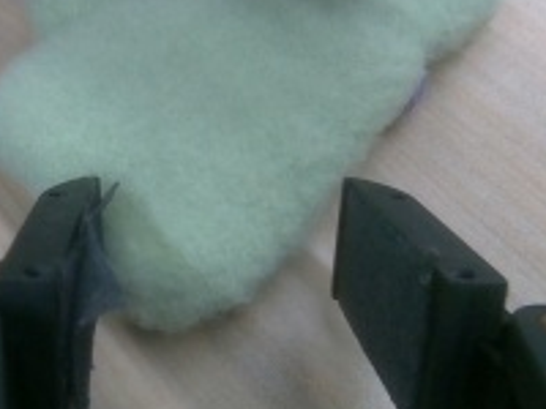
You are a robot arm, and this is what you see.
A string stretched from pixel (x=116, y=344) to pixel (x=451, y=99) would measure ninety-one millimetres.
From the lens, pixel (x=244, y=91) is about ninety-five millimetres away.
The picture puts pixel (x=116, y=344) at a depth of one hundred twelve millimetres.
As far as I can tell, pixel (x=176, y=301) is eighty-five millimetres from the camera.
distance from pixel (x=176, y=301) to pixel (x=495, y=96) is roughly ninety-three millimetres
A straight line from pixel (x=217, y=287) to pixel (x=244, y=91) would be thirty-two millimetres long.
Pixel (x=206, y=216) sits eighty-six millimetres from the camera.
